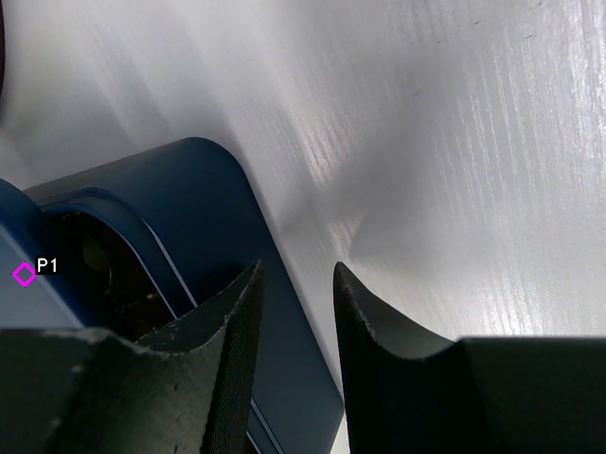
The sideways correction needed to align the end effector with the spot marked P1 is 3.4 inches to the left.
